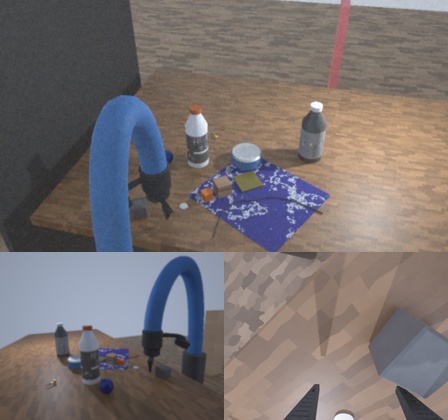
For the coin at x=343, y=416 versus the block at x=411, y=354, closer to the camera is the block.
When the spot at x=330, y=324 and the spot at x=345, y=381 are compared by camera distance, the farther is the spot at x=345, y=381.
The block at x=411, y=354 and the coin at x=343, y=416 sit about eleven centimetres from each other.
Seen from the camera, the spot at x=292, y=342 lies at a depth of eleven centimetres.
